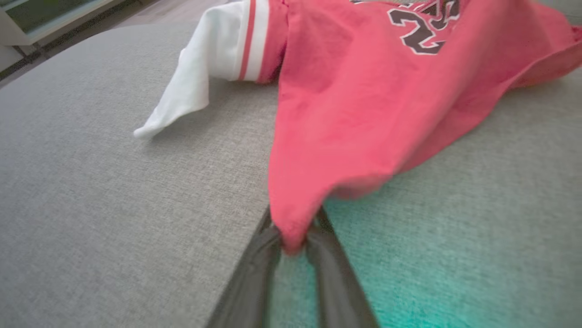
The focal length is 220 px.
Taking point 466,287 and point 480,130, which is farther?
point 480,130

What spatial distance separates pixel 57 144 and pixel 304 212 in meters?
0.213

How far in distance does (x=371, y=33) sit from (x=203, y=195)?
5.87 inches

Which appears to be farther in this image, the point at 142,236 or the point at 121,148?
the point at 121,148

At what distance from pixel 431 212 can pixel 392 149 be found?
0.103 feet

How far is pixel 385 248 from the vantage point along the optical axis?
0.089 m

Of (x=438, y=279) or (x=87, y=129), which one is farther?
(x=87, y=129)

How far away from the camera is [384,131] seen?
0.356 ft

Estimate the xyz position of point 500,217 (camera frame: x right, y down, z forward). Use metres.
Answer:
(0.086, 0.014, 0.089)

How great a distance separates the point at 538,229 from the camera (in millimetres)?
84

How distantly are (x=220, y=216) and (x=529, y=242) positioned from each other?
0.426ft

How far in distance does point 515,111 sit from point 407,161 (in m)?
0.083

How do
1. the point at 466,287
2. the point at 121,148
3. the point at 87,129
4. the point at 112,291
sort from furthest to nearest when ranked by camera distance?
the point at 87,129 → the point at 121,148 → the point at 112,291 → the point at 466,287

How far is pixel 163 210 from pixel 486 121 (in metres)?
0.179

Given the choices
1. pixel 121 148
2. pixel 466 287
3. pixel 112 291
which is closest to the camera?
pixel 466 287

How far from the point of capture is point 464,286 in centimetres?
7.8

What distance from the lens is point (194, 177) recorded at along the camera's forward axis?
4.91 inches

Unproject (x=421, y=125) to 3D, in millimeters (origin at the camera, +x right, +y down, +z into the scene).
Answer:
(56, -25, 96)

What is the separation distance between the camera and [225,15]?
13.1 cm

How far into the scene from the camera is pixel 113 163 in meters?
0.144

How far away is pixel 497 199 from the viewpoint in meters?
0.093

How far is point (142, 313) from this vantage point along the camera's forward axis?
0.304ft

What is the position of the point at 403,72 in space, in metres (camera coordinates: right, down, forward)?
(0.066, -0.064, 0.129)
